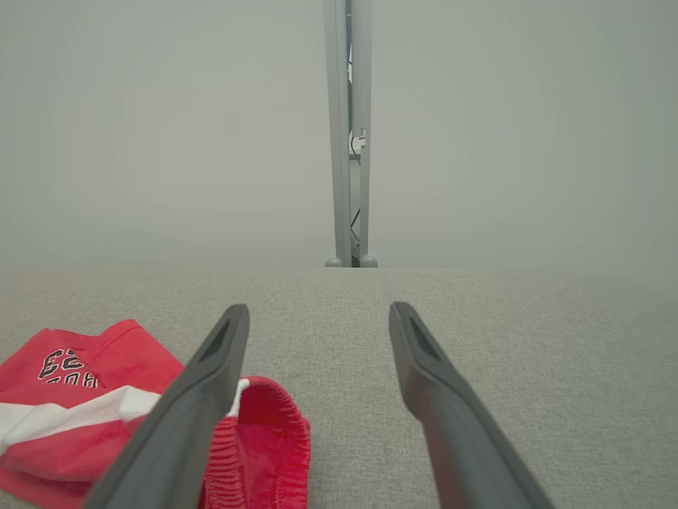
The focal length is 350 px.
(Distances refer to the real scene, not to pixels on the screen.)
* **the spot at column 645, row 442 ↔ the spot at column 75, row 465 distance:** 0.342 meters
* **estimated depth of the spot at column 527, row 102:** 0.634 meters
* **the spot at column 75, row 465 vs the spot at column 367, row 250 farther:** The spot at column 367, row 250
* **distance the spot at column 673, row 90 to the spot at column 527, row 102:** 0.233 meters
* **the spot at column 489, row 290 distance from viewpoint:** 0.405 meters
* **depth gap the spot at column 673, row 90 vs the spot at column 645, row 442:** 0.381 meters
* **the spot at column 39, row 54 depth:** 0.622 meters
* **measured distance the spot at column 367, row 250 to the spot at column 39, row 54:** 0.742 meters
